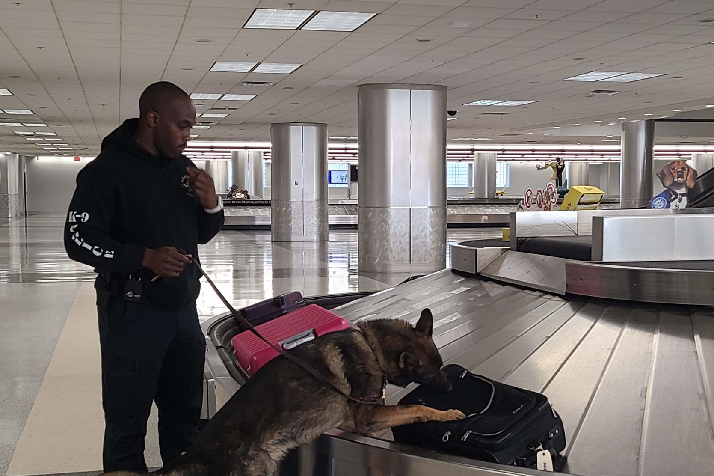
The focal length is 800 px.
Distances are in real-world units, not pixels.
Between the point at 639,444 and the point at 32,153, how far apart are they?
51273 mm

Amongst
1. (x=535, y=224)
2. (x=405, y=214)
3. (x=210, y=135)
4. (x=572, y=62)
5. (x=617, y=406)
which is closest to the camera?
(x=617, y=406)

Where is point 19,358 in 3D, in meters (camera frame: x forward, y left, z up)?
(7.08, 2.99, -1.07)

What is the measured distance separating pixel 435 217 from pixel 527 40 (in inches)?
224

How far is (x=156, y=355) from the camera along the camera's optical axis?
304cm

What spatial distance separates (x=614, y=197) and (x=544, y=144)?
1178 cm

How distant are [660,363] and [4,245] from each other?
21.3 metres

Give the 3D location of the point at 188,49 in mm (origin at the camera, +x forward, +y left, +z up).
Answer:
(11989, 2495, 2801)

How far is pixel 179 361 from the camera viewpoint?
323 cm

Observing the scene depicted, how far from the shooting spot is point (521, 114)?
76.2 feet

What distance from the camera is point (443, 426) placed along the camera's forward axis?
2.94m

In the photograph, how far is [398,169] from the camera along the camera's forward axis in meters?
16.0

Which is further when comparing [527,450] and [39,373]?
[39,373]

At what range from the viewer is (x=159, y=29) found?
34.6 ft

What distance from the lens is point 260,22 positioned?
10222 millimetres

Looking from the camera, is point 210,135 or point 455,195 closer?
point 210,135

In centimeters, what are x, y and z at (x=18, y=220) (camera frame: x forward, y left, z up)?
(4255, 1794, 94)

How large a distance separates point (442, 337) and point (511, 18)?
6.29 meters

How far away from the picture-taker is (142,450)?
10.3 ft

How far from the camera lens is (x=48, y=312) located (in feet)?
32.3

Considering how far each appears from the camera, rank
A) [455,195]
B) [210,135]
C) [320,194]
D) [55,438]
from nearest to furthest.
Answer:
[55,438]
[320,194]
[210,135]
[455,195]

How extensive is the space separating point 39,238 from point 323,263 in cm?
1346
